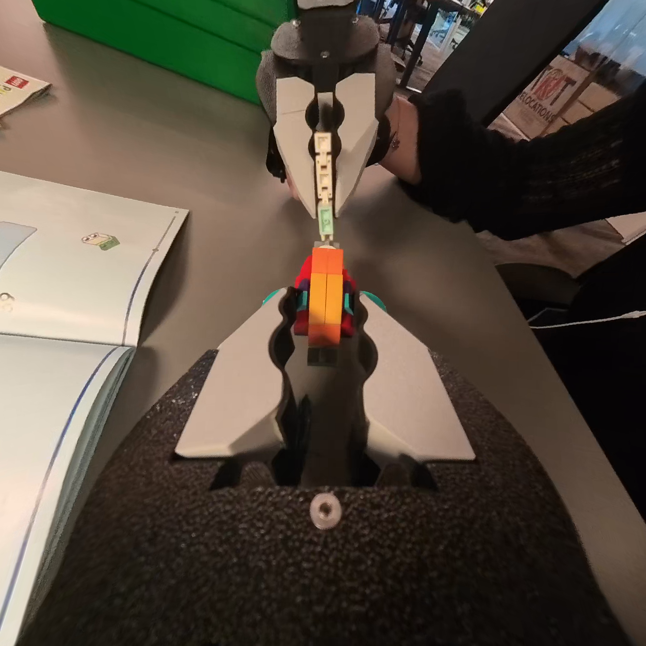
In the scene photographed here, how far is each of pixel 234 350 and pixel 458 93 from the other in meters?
0.352

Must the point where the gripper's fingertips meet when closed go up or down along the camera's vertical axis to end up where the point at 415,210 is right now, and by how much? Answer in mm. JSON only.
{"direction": "up", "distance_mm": 117}

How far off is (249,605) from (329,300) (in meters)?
0.109

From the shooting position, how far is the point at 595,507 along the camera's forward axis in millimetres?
177

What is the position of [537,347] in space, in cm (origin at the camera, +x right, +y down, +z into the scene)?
(19.5, 2.2, 24.7)

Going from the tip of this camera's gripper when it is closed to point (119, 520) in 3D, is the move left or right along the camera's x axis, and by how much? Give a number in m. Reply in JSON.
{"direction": "left", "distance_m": 0.039}

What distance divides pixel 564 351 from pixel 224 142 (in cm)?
44.1

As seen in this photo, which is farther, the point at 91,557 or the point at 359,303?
the point at 359,303

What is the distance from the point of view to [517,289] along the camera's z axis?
45.7 centimetres

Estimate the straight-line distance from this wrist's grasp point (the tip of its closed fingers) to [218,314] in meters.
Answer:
0.072

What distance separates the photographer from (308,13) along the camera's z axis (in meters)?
0.191

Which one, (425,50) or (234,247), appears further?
(425,50)

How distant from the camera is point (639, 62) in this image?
276.1 cm

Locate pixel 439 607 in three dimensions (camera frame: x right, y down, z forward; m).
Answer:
(0.017, 0.042, 0.040)

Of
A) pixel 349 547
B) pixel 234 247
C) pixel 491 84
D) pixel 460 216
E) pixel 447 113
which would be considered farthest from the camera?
pixel 491 84

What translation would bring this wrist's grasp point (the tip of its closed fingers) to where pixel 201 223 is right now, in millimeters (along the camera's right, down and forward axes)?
(-95, -63, 61)

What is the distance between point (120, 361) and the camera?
5.29 inches

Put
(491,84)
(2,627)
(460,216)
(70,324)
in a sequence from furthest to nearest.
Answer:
(491,84), (460,216), (70,324), (2,627)

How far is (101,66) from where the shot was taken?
0.957 ft

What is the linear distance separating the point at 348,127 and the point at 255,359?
0.495ft

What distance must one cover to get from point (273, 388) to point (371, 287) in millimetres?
166

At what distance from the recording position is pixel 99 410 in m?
0.122

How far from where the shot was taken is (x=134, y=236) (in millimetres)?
178

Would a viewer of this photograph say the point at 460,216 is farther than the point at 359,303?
Yes

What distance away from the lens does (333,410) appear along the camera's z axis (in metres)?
0.163

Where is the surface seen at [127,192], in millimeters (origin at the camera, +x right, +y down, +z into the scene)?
(-150, -100, 208)

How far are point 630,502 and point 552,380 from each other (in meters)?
0.088
